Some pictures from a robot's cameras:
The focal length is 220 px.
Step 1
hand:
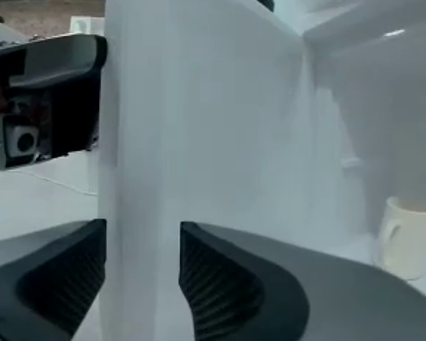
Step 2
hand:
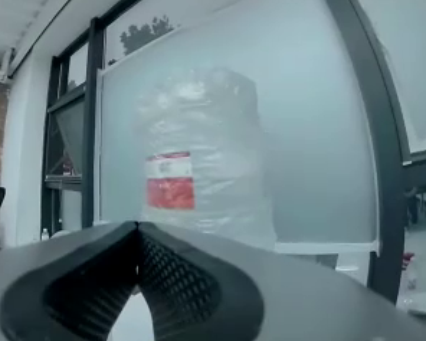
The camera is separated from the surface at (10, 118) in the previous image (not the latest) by 11 cm.
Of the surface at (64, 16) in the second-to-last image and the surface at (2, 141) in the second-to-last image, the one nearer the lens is the surface at (2, 141) in the second-to-last image.
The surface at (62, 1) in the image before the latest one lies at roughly 213 cm from the camera.
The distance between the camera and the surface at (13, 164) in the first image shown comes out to 13 cm.
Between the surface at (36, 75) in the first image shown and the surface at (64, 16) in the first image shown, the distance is 374 cm.
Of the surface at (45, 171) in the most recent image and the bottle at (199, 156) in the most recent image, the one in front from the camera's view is the bottle at (199, 156) in the most recent image.
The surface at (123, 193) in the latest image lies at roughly 136 cm from the camera.
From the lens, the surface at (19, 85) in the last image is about 182 cm away.
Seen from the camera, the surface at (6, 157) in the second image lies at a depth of 189 cm.
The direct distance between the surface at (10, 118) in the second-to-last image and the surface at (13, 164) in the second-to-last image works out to 4 cm.
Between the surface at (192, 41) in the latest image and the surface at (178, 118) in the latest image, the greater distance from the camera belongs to the surface at (192, 41) in the latest image.
